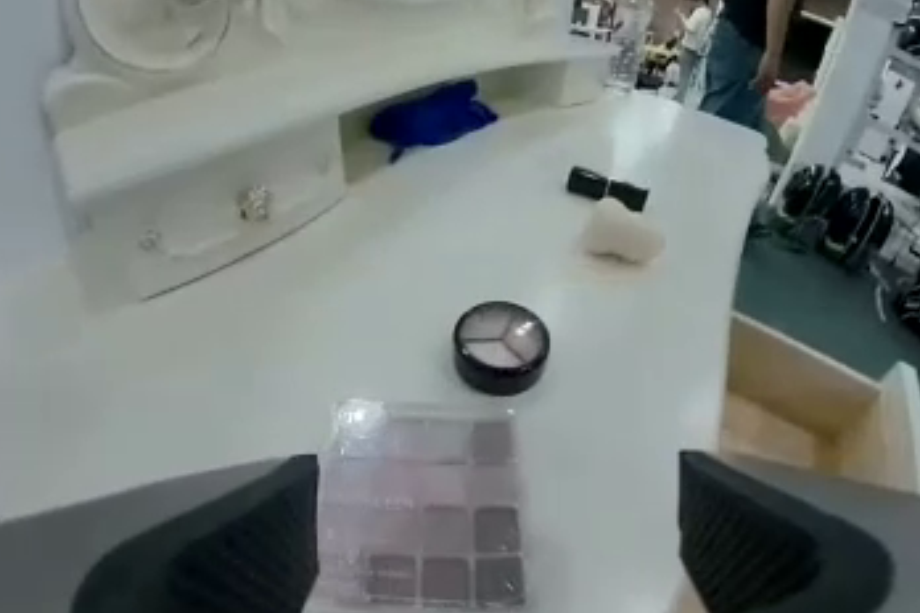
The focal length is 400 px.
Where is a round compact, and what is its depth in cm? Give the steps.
Pixel: (498, 347)
Edges: (453, 348), (548, 348)
Span in the image = 548 - 453 = 95 px
Physical span ≈ 4.7 cm
Distance from the camera = focal length × physical span / span in the image = 400 × 4.7 / 95 = 19.8 cm
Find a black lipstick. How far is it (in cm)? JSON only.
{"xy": [606, 186], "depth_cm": 34.8}
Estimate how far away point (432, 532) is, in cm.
13.7
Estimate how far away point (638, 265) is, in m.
0.287
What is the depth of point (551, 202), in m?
0.346
